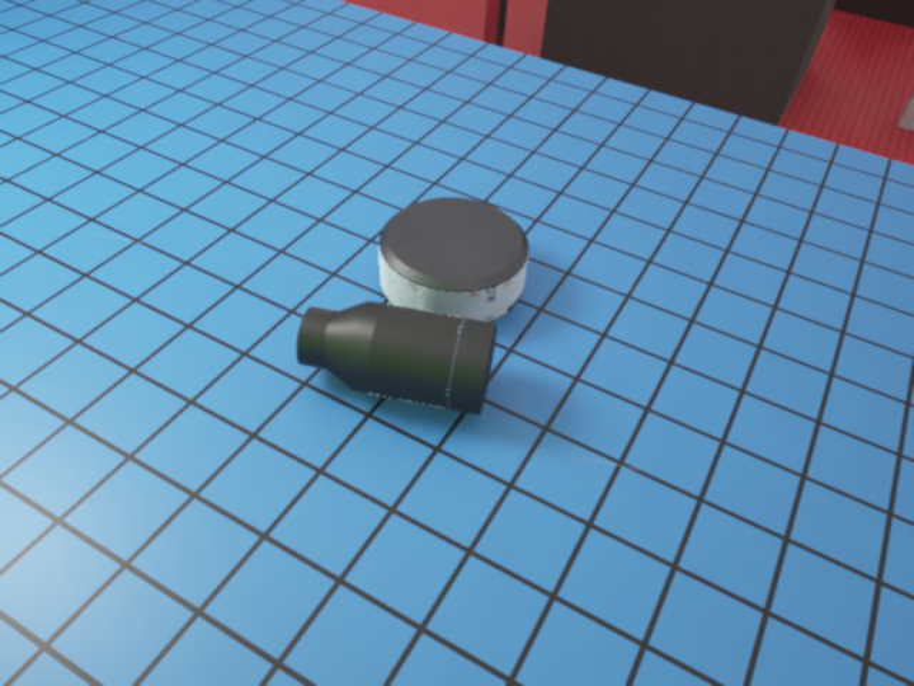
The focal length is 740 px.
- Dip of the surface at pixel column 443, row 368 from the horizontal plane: 52 degrees
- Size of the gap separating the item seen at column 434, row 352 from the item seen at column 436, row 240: 0.8 in
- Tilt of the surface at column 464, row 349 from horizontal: 25 degrees
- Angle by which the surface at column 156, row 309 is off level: 0 degrees
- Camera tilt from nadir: 45 degrees
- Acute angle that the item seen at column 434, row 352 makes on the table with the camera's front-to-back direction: 82 degrees
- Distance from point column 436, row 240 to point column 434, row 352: 3.7 in
